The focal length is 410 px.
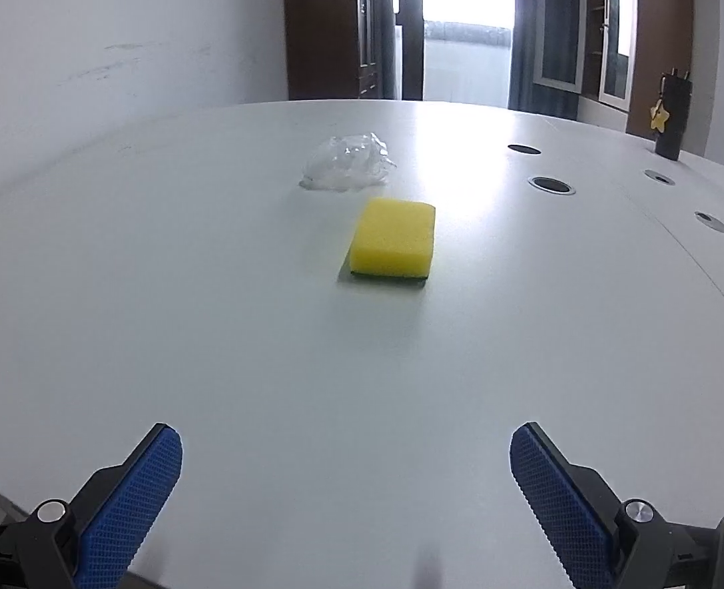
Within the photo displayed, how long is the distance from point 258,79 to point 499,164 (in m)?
1.777

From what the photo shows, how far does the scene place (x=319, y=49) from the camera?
6.900 feet

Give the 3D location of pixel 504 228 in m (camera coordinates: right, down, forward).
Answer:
(0.133, -0.062, 0.364)

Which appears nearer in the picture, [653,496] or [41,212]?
[653,496]

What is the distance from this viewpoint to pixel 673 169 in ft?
2.185

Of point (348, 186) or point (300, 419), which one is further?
point (348, 186)

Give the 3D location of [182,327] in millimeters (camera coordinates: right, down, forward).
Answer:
(-116, 20, 246)

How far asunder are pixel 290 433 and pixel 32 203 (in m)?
0.656

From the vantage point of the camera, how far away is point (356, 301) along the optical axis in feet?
0.882

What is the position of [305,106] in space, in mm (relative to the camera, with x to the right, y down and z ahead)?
(-144, -494, 986)

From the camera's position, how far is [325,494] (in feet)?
0.509

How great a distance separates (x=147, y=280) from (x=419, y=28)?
3.351 metres

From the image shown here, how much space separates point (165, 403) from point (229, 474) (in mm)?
60

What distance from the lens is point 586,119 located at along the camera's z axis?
2.371 m

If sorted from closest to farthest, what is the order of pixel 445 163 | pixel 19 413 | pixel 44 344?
pixel 19 413, pixel 44 344, pixel 445 163

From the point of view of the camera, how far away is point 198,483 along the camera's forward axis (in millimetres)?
156

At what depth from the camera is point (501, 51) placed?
2.801m

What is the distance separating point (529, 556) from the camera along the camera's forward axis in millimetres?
127

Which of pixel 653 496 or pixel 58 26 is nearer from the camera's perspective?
pixel 653 496

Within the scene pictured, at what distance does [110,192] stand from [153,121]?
0.713 metres

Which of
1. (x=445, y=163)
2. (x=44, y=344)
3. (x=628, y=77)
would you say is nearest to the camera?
(x=44, y=344)

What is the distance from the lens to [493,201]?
416 mm

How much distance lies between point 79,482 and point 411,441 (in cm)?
16.4
